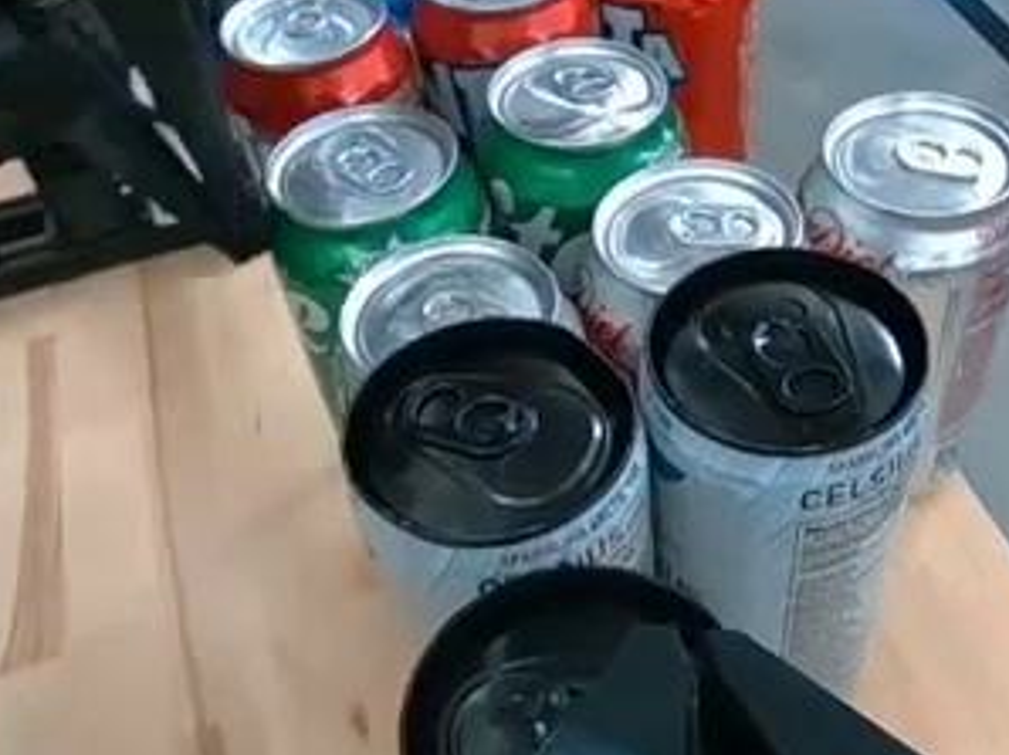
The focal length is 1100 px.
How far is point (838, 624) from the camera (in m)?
0.242
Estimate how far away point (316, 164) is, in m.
0.308
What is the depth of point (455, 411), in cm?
20.4
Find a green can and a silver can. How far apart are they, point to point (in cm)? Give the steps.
Green can: pixel (377, 187), depth ≈ 30.0 cm
Silver can: pixel (790, 336), depth ≈ 21.1 cm
Offset across the image ≈ 11.2 cm
Depth offset = 30.0 - 21.1 = 8.9 cm
Total distance = sqrt(offset across the image^2 + depth offset^2) = sqrt(11.2^2 + 8.9^2) = 14.3 cm
